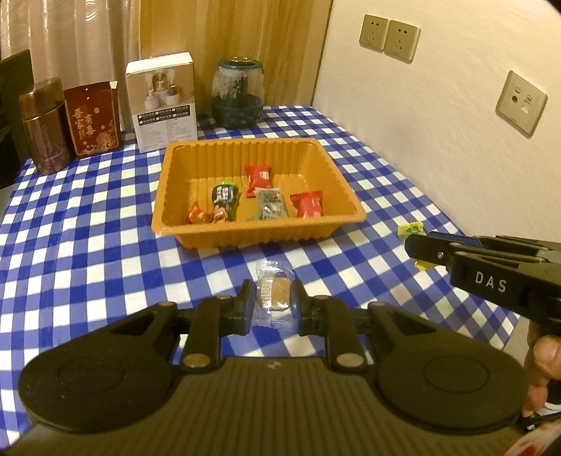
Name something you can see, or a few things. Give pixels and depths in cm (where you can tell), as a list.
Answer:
- dark glass jar (237, 93)
- small red-orange candy (203, 215): 35.5 cm
- bench (88, 228): 33.5 cm
- brown canister (44, 126)
- grey packet (269, 203): 38.9 cm
- orange tray (168, 189): 33.8 cm

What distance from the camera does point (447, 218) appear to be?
0.46 meters

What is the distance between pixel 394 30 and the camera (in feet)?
1.38

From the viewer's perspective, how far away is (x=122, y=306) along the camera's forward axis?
0.871 ft

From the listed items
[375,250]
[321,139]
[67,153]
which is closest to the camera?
[375,250]

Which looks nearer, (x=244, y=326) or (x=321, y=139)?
(x=244, y=326)

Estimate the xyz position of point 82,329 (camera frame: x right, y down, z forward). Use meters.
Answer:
(-0.227, 0.128, 0.229)

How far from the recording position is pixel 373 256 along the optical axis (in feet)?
1.21

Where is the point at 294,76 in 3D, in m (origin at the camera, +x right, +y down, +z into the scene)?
(0.061, -0.423, 0.680)

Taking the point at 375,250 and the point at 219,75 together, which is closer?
the point at 375,250

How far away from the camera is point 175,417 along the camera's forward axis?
0.04m

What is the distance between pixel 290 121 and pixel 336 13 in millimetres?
363

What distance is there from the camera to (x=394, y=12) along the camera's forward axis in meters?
0.40

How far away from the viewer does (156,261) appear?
32.1cm

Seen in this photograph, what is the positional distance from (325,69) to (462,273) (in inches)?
28.95

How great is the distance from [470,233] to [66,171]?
2.799 ft

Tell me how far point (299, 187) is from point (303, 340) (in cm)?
27.3

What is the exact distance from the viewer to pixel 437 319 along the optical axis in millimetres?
294
